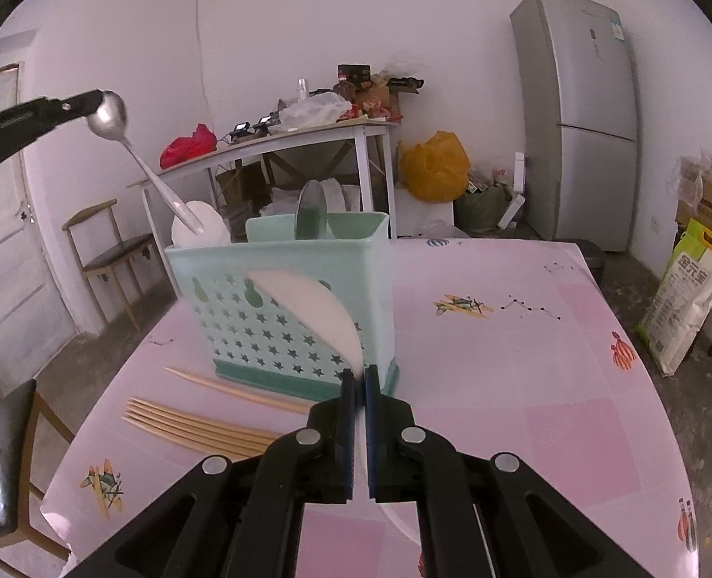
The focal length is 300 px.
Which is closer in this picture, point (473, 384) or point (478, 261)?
point (473, 384)

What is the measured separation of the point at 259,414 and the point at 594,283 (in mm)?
480

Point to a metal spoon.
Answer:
(110,115)

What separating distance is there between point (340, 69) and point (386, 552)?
6.590ft

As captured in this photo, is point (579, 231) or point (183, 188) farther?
point (183, 188)

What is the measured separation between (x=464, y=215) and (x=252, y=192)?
4.681 feet

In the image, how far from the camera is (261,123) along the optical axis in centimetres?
133.7

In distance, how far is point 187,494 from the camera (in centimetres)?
5.1

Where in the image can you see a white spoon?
(209, 232)

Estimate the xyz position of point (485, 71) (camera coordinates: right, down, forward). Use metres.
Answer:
(0.871, -1.498, 1.536)

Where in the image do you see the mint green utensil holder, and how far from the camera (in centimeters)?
[282,343], 22.7 centimeters

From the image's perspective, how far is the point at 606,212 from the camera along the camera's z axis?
1.303 metres

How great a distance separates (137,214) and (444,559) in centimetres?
224.6

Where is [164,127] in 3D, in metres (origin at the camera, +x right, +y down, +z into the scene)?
(-1.442, -1.250, 1.722)

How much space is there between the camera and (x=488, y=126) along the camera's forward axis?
5.661ft

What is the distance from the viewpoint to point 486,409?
8.62 inches

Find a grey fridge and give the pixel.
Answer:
(577, 117)

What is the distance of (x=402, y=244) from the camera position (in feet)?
1.768

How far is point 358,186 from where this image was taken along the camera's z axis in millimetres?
1543

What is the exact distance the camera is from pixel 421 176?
158.6cm

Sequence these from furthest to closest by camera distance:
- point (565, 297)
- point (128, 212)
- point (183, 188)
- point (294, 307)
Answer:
point (183, 188) → point (128, 212) → point (565, 297) → point (294, 307)

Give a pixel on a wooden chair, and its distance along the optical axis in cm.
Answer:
(110, 254), 125.4 cm

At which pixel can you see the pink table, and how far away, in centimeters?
[532,372], 24.2 centimeters
